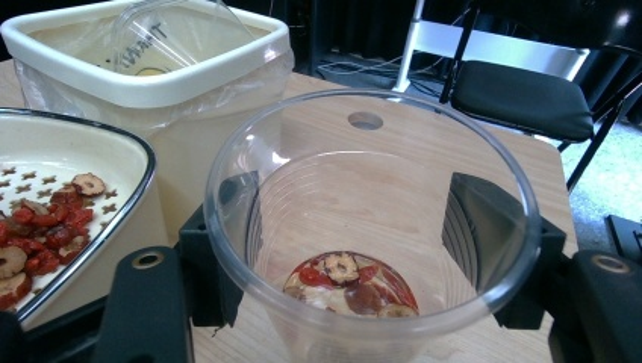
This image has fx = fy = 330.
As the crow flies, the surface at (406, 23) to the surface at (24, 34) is 199.2cm.
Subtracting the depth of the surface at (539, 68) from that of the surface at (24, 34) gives -124.4cm.
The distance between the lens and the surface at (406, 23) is 190.7cm.
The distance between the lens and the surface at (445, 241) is 12.5cm.
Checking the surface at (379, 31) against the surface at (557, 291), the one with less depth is the surface at (557, 291).
